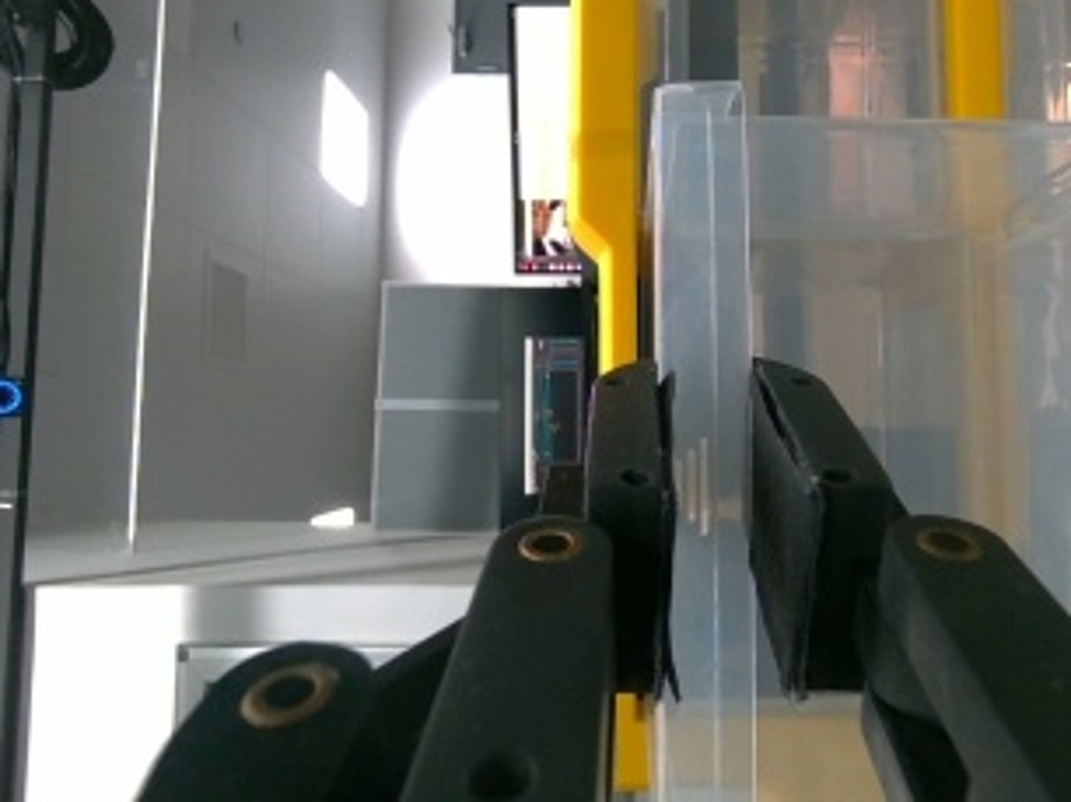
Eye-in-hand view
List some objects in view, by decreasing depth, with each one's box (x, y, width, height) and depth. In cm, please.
gray partition panel: [378, 284, 122, 115], 187.5 cm
gray partition panel: [374, 406, 126, 126], 184.7 cm

